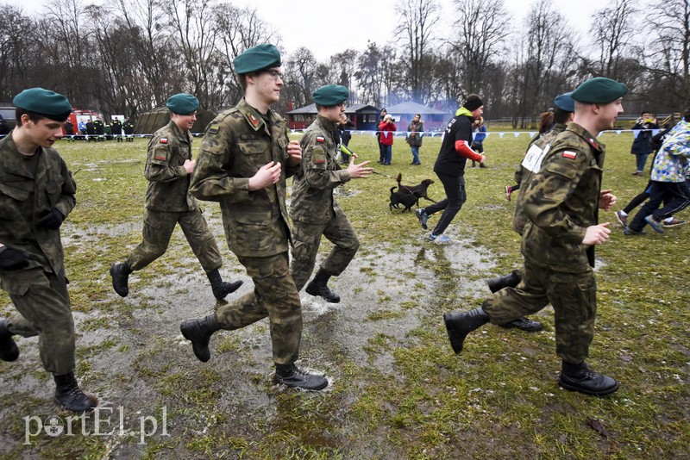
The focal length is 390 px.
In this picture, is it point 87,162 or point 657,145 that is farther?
point 87,162

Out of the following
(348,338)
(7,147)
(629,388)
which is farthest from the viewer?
(348,338)

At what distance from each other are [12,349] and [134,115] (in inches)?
2091

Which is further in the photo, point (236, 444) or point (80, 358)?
point (80, 358)

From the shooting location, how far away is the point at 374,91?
74.6 m

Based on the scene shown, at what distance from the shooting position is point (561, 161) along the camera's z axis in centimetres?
246

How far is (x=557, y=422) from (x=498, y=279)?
6.02 feet

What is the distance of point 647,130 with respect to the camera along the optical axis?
38.2ft

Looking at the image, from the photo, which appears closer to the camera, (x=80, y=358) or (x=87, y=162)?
(x=80, y=358)

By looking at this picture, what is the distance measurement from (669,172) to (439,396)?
5.73 meters

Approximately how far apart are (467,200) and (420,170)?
540cm

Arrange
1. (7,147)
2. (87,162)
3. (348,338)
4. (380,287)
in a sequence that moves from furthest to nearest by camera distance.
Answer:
(87,162) > (380,287) > (348,338) > (7,147)

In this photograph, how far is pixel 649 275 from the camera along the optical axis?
495 cm

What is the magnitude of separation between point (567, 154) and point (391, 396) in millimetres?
2048

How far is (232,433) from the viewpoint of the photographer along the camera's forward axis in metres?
2.57

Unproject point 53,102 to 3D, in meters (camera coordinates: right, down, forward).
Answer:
(-1.82, -0.79, 2.45)

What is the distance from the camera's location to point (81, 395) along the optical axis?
9.01 feet

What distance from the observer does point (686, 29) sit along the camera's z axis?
29.3 meters

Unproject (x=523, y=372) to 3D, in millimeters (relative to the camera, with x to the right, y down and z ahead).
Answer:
(1431, 1147, 3152)

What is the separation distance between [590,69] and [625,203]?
123 feet

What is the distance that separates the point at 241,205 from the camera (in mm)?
2656

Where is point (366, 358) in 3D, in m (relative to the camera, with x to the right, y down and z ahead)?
(0.19, 1.11, 3.38)

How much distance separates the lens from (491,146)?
2409 cm
